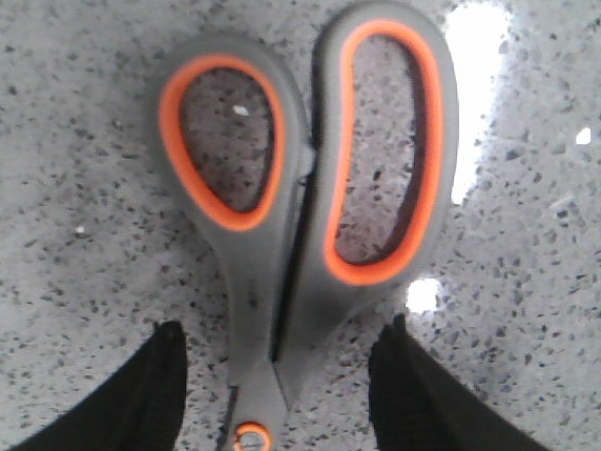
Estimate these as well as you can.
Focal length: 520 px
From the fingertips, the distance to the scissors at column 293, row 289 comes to 24 mm.
